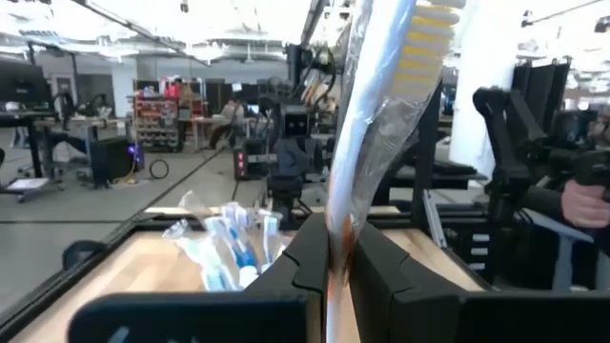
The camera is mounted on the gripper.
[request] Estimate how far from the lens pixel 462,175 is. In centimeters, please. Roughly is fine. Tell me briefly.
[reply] Looks like 116 centimetres.
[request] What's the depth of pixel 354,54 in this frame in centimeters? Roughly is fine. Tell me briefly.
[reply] Looks like 8 centimetres.
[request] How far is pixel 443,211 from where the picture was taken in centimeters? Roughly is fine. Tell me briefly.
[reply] It's roughly 87 centimetres from the lens.
